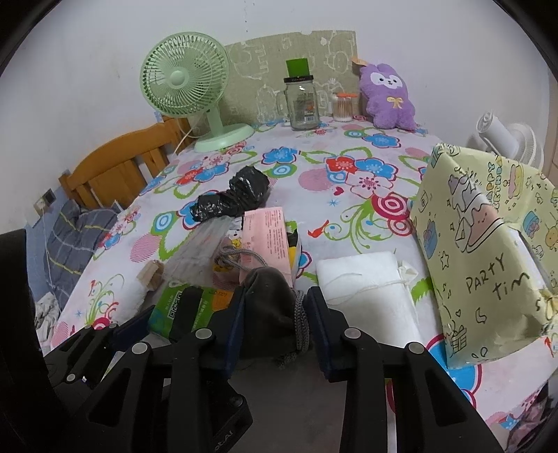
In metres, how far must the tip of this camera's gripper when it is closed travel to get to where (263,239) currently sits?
0.06

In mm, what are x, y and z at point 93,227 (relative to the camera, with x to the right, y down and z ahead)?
(-784, -50, 668)

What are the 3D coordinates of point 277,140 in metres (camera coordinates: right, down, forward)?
(-0.001, -0.222, 0.449)

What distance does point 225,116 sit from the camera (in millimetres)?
587

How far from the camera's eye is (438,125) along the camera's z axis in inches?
19.53

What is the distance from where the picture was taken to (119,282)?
8.78 inches

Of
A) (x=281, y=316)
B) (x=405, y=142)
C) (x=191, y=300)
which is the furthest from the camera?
(x=405, y=142)

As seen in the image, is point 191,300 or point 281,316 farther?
point 191,300

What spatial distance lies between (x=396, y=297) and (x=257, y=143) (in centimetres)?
43.9

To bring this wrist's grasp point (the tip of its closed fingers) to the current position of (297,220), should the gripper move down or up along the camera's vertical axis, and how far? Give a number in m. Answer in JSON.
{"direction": "up", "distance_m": 0.058}

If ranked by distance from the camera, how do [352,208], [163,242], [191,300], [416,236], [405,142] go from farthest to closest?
[405,142]
[163,242]
[352,208]
[416,236]
[191,300]

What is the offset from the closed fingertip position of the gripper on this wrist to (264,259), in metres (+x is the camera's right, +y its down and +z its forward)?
(-0.011, -0.021, 0.035)

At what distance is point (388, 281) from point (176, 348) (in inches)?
5.30

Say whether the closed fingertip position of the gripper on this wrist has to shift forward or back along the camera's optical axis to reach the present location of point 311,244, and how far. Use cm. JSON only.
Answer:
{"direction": "forward", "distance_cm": 8.3}

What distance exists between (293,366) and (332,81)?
2.173ft

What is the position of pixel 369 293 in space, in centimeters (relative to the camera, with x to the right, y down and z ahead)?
(6.2, 3.6, 13.2)

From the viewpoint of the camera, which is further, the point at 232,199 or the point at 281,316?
the point at 232,199

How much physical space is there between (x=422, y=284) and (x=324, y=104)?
0.58 metres

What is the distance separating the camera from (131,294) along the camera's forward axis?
179 mm

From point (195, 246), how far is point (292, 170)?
206mm

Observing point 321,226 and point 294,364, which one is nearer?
point 294,364

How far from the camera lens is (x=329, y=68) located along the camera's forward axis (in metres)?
0.45

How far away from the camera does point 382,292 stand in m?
0.13

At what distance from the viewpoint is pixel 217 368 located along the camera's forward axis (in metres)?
0.06

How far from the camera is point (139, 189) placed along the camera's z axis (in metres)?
0.77

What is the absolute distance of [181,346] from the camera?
67 millimetres

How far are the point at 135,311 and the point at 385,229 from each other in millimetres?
268
